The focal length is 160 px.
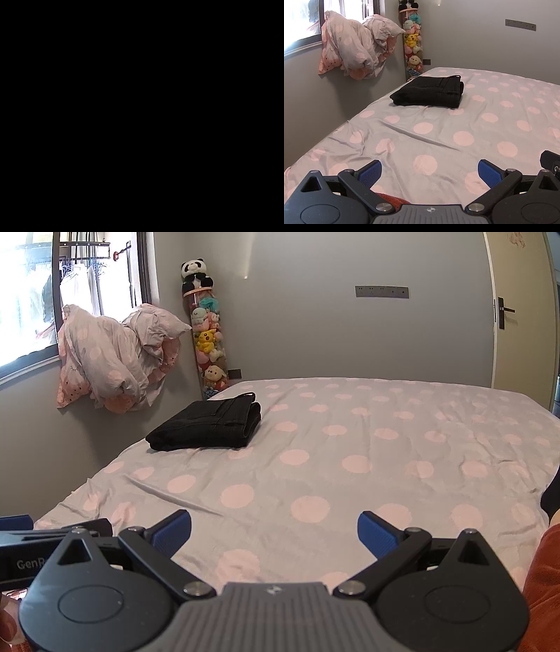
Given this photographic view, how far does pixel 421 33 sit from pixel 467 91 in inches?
66.74

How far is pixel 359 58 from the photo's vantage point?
110.2 cm

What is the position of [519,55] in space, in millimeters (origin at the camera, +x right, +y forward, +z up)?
(1242, 1655, 770)

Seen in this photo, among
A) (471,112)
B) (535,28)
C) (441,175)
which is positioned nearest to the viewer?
(441,175)

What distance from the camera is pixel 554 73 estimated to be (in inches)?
58.44

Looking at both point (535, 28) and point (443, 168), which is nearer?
point (443, 168)

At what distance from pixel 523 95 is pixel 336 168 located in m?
0.97

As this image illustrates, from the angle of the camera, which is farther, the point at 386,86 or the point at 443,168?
the point at 386,86

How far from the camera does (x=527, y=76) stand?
5.586 ft

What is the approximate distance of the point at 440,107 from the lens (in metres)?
0.69

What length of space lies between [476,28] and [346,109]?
1850 mm

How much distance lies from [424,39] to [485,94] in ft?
5.60

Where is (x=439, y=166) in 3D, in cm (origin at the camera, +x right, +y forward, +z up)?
(4.7, 40.4, -14.6)

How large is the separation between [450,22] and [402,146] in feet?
6.56

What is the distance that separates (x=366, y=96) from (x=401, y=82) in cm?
70.4

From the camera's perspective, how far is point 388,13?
1.75m

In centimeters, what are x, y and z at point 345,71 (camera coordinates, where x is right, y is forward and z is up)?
(-66.4, 121.7, 36.1)

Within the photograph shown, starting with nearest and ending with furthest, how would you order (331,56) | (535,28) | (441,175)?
(441,175)
(331,56)
(535,28)

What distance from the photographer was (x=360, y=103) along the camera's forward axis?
1644mm

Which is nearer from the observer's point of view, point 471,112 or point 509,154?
point 509,154

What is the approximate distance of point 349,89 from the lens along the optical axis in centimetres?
147.3

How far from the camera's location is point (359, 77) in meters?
1.44

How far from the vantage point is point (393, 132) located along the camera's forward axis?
0.56 metres
